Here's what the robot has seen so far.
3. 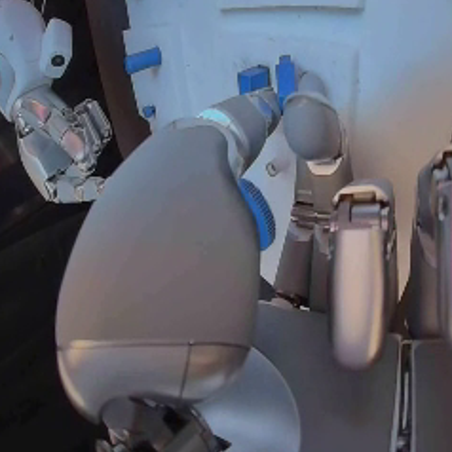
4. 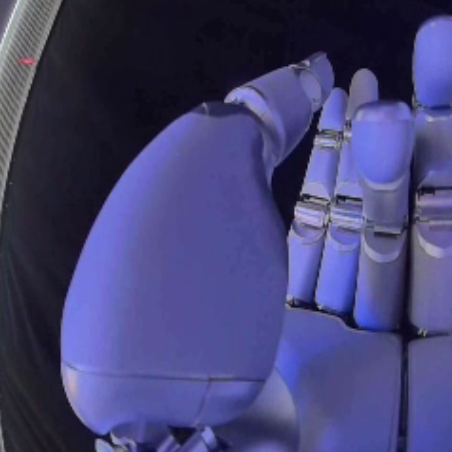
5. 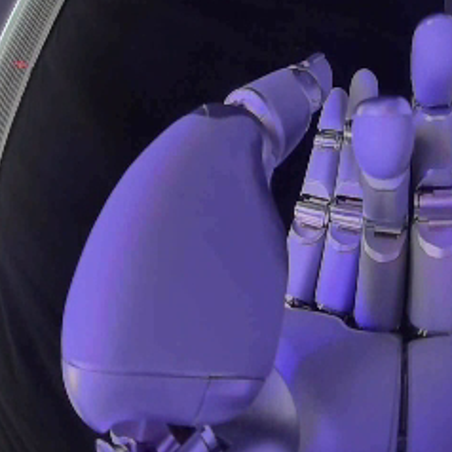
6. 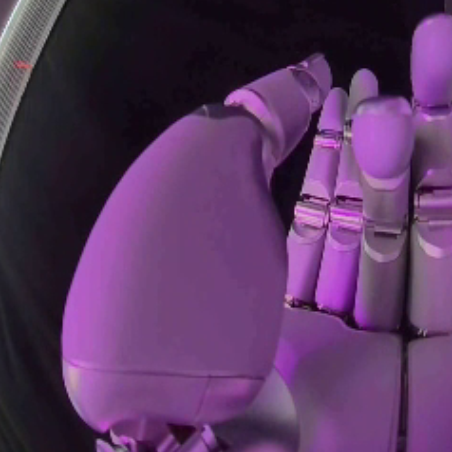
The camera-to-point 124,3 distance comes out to 0.81 m.
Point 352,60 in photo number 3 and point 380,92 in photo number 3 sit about 0.02 m from each other.
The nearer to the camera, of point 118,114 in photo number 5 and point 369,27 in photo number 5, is point 369,27 in photo number 5.
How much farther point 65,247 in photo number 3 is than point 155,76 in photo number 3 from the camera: 0.63 m.
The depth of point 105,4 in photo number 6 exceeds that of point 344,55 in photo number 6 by 0.30 m.
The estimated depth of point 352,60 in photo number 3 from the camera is 0.10 m.
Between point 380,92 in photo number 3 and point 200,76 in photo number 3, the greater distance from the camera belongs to point 200,76 in photo number 3.
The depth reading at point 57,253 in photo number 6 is 0.79 m.
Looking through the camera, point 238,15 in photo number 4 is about 0.61 m away.
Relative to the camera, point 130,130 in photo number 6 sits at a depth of 0.73 m.
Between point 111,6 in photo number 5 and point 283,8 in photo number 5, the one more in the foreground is point 283,8 in photo number 5.
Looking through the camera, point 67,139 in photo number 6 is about 0.82 m away.
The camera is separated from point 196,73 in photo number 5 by 0.67 m.
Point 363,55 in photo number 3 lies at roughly 0.10 m from the camera.
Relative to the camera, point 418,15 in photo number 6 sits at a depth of 0.46 m.
